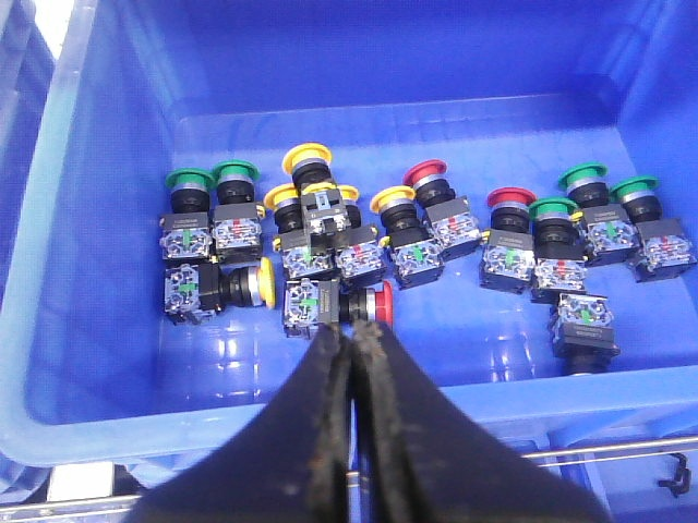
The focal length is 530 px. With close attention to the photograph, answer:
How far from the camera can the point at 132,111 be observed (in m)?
0.375

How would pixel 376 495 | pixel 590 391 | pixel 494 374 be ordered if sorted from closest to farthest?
pixel 376 495 < pixel 590 391 < pixel 494 374

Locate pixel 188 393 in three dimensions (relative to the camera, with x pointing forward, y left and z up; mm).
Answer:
(367, 110, -107)

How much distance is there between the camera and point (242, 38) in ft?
1.381

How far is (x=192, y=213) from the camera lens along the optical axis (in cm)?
40.5

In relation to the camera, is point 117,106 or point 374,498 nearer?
point 374,498

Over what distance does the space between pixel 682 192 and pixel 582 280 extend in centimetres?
11.0

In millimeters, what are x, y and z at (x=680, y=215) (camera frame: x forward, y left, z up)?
(413, -253, 17)

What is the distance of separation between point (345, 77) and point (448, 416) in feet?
1.401

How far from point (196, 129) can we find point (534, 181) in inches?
11.84

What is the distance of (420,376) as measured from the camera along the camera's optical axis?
0.086m

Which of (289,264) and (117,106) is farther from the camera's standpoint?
(289,264)

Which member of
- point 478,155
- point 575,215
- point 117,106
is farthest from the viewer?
point 478,155

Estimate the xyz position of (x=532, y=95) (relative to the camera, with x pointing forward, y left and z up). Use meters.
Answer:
(0.506, -0.172, 0.134)

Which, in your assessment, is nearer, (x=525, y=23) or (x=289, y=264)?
(x=289, y=264)

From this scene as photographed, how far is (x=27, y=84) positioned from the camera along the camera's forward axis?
1.121 ft

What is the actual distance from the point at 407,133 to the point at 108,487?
0.353 meters

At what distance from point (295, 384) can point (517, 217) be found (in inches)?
13.91

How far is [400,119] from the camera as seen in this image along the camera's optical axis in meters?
0.493

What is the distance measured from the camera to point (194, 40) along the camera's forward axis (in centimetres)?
41.9

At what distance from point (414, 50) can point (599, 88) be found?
184 millimetres

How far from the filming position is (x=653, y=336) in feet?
1.285

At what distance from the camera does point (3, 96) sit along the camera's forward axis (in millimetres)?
316
